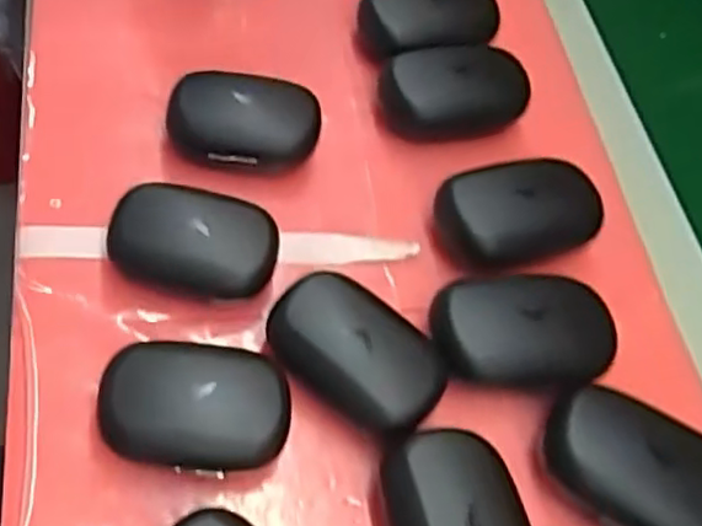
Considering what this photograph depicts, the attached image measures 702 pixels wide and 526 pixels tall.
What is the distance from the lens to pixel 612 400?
390 millimetres

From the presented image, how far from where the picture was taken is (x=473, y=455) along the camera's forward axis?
0.36 m

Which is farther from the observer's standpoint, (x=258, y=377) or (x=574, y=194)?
(x=574, y=194)

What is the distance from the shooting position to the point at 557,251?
0.45m

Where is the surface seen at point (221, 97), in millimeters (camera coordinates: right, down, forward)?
(-74, -95, 439)

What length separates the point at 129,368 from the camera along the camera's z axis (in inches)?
13.52

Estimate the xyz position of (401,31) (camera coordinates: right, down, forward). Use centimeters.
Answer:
(2.9, -14.5, 50.3)

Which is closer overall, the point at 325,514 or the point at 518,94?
the point at 325,514

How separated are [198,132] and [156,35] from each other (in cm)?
10.7

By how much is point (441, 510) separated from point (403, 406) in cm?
4.8

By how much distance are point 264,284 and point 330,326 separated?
46mm

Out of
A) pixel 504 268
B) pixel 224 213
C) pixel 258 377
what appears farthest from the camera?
pixel 504 268

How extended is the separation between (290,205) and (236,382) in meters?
0.13

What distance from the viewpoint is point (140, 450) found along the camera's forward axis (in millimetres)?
338

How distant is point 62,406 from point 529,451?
0.22 meters

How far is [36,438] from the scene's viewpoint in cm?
35.8

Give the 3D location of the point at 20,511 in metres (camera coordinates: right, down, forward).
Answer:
(-0.152, 0.115, 0.342)

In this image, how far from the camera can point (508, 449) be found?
39.2cm

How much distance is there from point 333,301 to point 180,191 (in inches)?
3.89

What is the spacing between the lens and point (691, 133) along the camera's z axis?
1375mm

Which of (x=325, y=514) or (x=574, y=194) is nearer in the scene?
(x=325, y=514)

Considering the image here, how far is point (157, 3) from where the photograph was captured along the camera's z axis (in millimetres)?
513

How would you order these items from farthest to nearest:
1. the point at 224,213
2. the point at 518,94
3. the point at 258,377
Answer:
the point at 518,94 > the point at 224,213 > the point at 258,377
